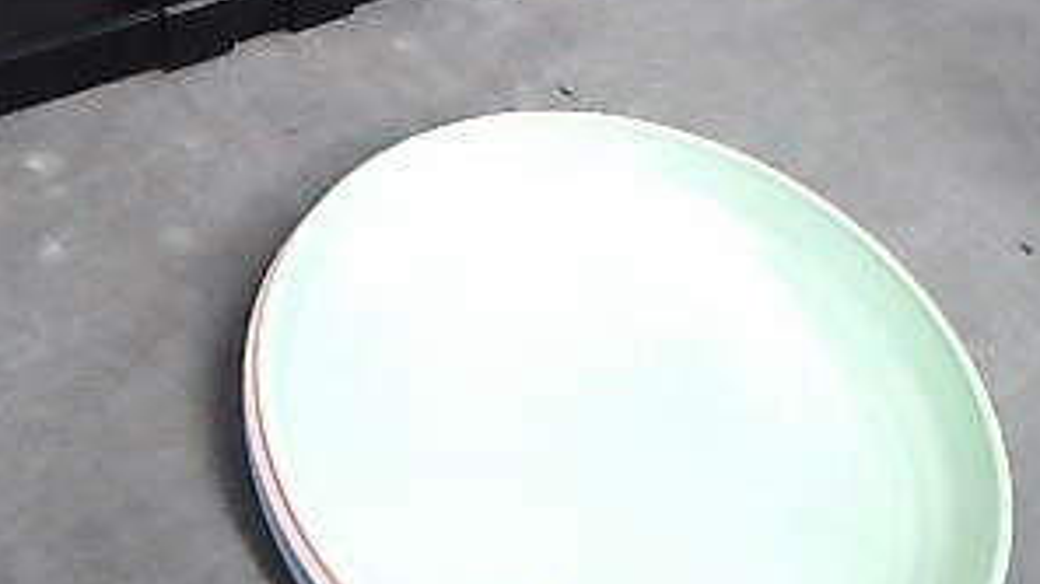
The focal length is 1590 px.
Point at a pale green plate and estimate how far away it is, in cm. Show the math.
Location: (586, 368)
Edge pixels: (245, 384), (1006, 504)
Size in pixels = sqrt((1006 - 245)^2 + (504 - 384)^2) = 770 px
Physical size: about 21.3 cm
Depth = focal length * physical size / size in pixels = 1590 * 21.3 / 770 = 44.0 cm
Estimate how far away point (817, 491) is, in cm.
44.9
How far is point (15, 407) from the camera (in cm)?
41.0
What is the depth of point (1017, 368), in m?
0.512
